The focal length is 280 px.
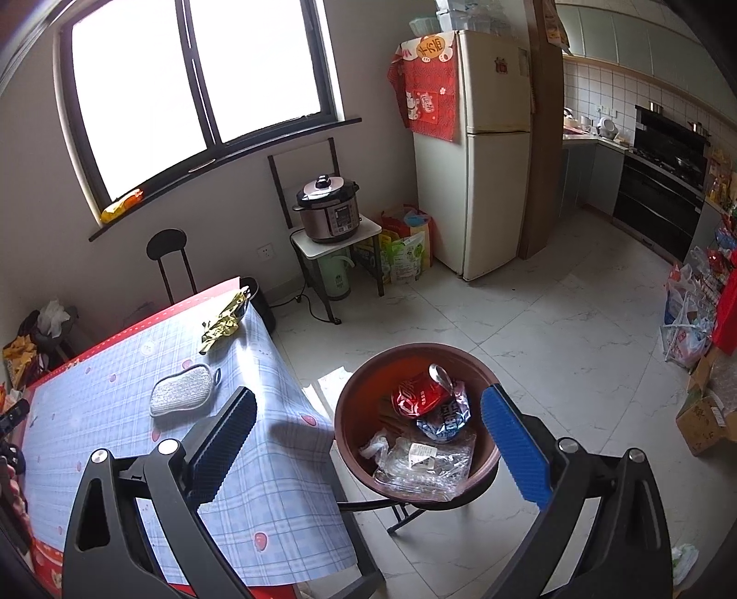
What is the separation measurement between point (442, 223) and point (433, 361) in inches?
48.91

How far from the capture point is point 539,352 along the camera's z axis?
1.176 meters

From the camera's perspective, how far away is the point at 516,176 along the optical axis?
4.116 feet

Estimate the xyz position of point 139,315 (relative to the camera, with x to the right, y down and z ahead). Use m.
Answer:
(-1.269, 0.051, 1.209)

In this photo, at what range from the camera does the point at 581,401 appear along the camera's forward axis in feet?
3.086

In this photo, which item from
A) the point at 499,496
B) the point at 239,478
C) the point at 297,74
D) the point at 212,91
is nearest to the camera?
the point at 239,478

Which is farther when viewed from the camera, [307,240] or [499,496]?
[307,240]

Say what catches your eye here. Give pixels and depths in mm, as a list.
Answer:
- basin (354,392): 436 mm

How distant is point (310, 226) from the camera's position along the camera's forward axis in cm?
124.6

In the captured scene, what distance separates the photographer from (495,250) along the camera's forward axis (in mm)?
1524

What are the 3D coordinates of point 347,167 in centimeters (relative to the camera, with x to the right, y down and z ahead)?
(-10.9, -78.5, 145.8)

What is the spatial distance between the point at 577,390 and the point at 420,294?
3.271 ft

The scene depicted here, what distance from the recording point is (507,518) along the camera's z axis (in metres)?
0.696

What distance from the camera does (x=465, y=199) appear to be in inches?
49.97

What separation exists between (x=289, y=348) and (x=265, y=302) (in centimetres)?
27.6

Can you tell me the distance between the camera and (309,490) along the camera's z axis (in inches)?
11.66

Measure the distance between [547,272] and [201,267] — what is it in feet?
6.851

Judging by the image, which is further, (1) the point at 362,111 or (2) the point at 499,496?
(1) the point at 362,111
